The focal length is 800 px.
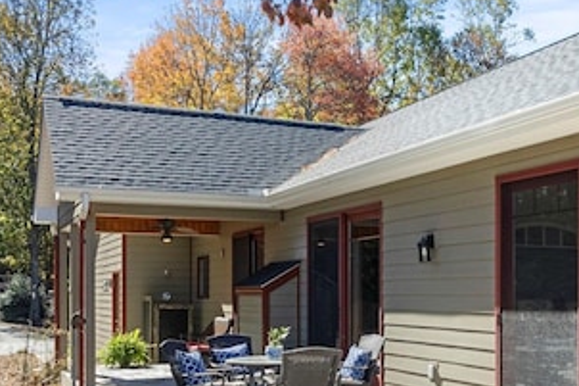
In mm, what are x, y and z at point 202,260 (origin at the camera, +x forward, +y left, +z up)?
(13334, 1421, -1122)

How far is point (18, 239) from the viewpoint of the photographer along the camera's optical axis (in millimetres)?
24617

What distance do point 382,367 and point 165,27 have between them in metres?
21.1

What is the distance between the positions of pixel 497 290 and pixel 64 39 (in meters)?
20.9

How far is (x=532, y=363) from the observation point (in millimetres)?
5309

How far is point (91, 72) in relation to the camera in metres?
25.4

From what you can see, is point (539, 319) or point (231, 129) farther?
point (231, 129)

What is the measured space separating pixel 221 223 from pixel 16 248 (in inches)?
618

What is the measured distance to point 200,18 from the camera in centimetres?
2637

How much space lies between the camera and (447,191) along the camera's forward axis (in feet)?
21.3

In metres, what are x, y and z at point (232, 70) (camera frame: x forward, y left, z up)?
(26.16, 1.73, 3.85)

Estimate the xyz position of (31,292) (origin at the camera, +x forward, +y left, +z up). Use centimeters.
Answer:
(2424, 752, -298)

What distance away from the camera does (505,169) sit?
5754mm

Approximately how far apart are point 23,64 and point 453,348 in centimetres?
2069

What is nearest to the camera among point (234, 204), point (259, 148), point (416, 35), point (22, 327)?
point (234, 204)

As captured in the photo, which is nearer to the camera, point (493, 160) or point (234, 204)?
point (493, 160)

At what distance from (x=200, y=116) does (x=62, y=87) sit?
1389cm

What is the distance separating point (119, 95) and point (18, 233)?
790 cm

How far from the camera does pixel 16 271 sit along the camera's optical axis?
98.9ft

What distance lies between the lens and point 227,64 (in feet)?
86.0

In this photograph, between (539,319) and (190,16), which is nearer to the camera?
(539,319)

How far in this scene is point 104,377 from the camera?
400 inches

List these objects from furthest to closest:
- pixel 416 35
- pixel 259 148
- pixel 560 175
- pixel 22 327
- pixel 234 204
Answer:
pixel 416 35
pixel 22 327
pixel 259 148
pixel 234 204
pixel 560 175
